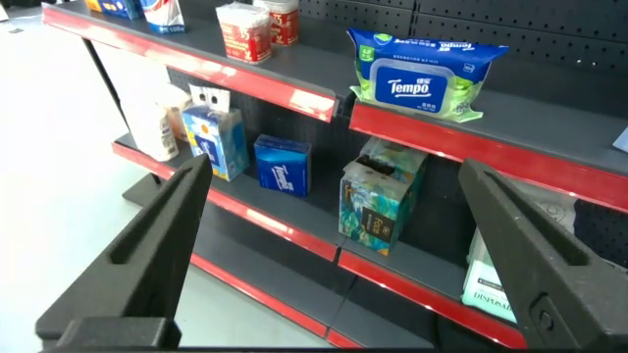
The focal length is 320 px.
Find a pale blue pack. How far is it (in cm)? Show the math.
Position in the image: (214, 128)
Edges: (210, 109), (224, 179)
Size in the image = √((224 - 210)² + (179 - 109)²) = 71 px
True size ≈ 20.8 cm
Depth = focal length · true size / size in the image = 320 · 20.8 / 71 = 93.7 cm
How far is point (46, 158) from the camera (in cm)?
200.7
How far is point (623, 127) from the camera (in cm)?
43.8
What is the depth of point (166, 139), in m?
1.033
